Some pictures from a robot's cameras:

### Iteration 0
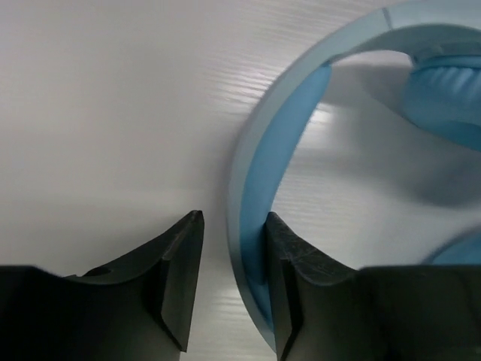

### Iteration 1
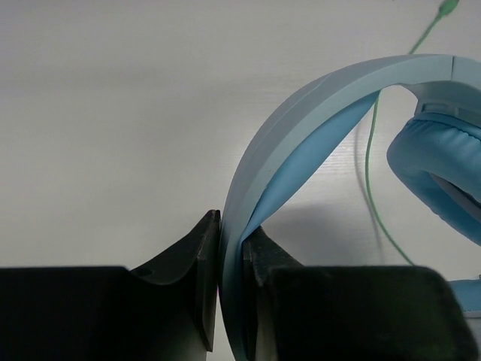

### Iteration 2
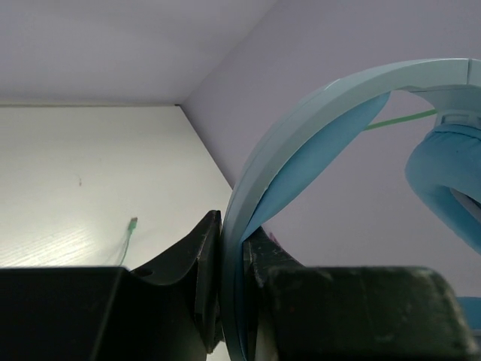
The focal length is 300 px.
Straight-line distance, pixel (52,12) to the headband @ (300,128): twenty-two inches.
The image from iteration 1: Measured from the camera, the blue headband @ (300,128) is four inches away.
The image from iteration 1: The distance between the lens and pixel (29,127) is twelve inches.
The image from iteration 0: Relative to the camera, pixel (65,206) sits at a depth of six inches.
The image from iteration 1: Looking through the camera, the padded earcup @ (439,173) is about six inches away.
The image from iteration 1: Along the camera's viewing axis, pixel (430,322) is one inch out.
